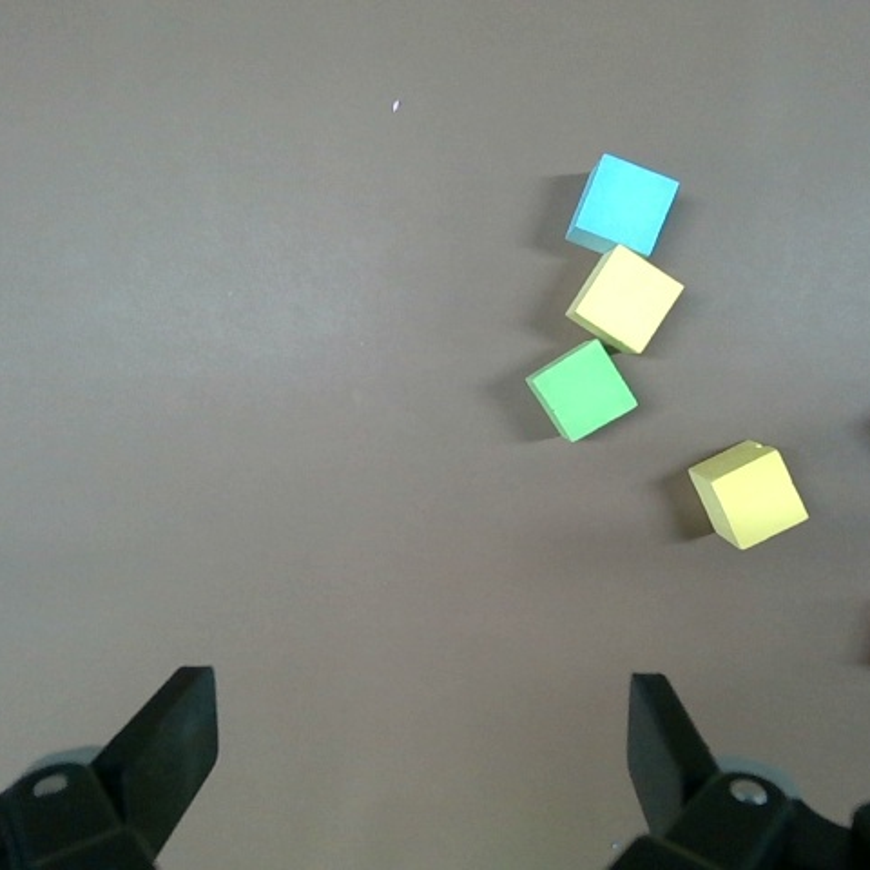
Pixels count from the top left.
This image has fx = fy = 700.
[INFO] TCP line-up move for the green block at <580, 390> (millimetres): right: 97, up: 69
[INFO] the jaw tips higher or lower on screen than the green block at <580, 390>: lower
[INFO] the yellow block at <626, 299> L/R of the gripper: right
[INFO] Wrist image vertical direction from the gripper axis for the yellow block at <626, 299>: up
